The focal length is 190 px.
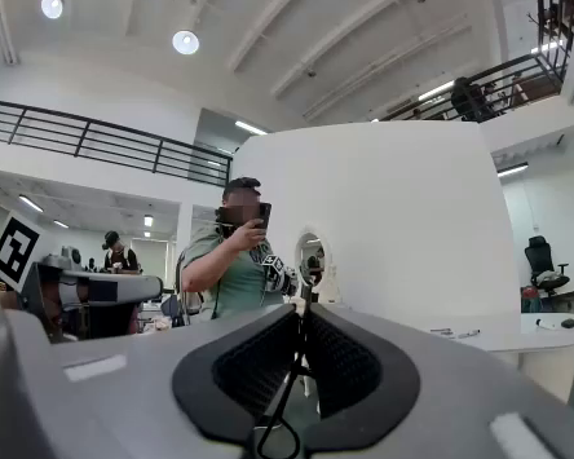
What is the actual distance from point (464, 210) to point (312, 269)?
1.53 m

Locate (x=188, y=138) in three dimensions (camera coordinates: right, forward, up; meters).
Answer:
(-2.259, 3.907, 1.990)

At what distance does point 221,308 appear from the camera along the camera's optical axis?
80.6 cm

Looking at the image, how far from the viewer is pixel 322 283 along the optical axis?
1865 millimetres

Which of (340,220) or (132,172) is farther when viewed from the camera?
(132,172)

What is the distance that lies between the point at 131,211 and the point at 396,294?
539.5 centimetres

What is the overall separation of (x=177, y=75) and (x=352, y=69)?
4594mm

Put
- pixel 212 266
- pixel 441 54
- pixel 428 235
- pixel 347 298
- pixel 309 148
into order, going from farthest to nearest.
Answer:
pixel 441 54 > pixel 309 148 > pixel 347 298 > pixel 428 235 > pixel 212 266

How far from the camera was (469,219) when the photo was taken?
3.139ft

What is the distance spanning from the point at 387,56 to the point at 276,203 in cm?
490.4

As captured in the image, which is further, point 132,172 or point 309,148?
point 132,172

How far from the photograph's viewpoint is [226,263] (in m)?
0.74

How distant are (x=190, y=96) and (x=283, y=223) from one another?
4.21 m

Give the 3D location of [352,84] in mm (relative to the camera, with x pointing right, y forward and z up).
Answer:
(1803, 4500, 4126)

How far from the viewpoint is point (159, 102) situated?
3541 mm

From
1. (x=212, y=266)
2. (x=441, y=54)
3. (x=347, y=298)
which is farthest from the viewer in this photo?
(x=441, y=54)

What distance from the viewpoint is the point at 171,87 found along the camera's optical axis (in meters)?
3.68

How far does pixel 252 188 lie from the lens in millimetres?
1031

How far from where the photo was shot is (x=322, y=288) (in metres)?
1.86

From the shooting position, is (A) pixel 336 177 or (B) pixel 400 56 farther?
(B) pixel 400 56

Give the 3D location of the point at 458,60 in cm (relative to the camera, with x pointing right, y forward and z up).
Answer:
(440.2, 284.4, 439.4)

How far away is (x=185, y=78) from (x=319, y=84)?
12.170 feet

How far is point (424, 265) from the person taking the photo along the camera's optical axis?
3.879 feet
